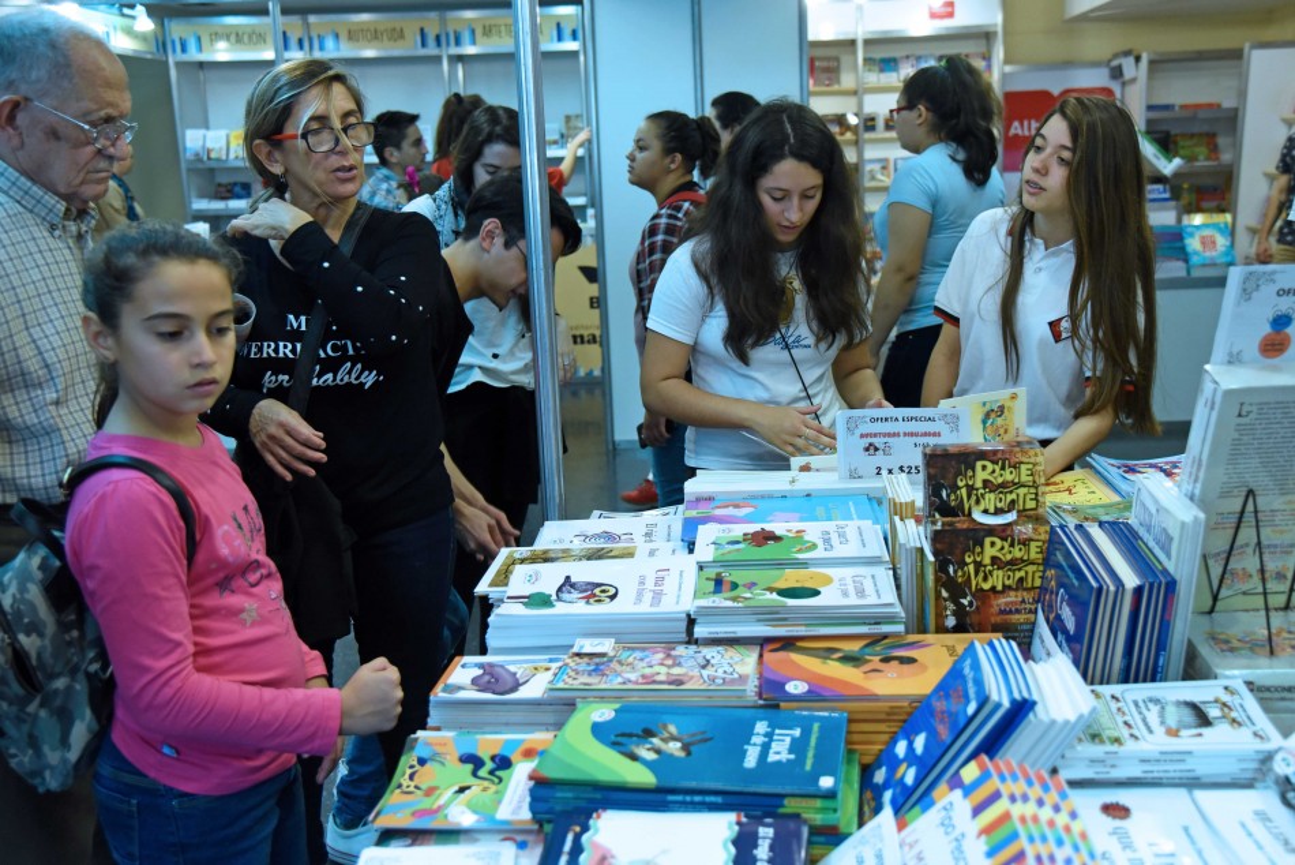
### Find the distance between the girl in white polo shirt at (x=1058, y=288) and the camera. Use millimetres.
2502 millimetres

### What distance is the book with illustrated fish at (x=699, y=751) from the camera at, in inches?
63.2 inches

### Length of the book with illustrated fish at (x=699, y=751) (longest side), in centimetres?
28.4 centimetres

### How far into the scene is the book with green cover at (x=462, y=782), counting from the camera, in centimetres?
164.5 centimetres

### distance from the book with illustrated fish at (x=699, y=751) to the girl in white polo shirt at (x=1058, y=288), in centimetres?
118.1 centimetres

